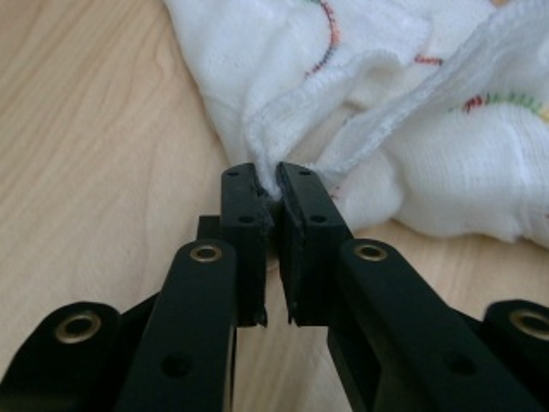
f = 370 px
Query: i need the depth for point (x=60, y=266)
Report lengths in millimeters.
Result: approximately 121 mm
Query: depth check: point (x=527, y=248) vs point (x=179, y=304), which is farther
Result: point (x=527, y=248)
Query: depth from camera for point (x=500, y=280)
Report lengths in millimeters.
Result: approximately 133 mm
Query: Checking: how far is point (x=282, y=296) from my camera right now? Report lengths in millimeters.
Result: approximately 123 mm
Query: Tell me the distance from the viewpoint to point (x=38, y=112). Report lengths in millimeters.
Result: approximately 146 mm
Query: What distance separates point (x=59, y=28) from the camera? Report lengths in millimeters.
Result: approximately 167 mm
Query: distance point (x=60, y=266) and point (x=527, y=248)
Report lengths in millimeters.
Result: approximately 163 mm
